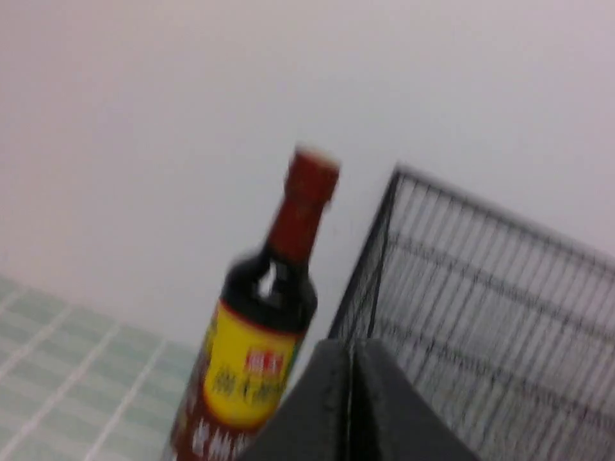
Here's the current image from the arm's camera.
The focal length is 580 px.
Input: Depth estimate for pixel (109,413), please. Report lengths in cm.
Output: I'd estimate 45.5cm.
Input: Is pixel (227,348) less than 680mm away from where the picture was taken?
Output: Yes
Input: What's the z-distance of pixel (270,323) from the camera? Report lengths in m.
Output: Its depth is about 0.331m.
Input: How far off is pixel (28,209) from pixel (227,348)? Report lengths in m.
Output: Around 0.331m, point to point.
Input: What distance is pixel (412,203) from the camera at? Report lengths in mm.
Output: Approximately 558mm.
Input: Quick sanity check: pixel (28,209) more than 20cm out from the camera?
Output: Yes
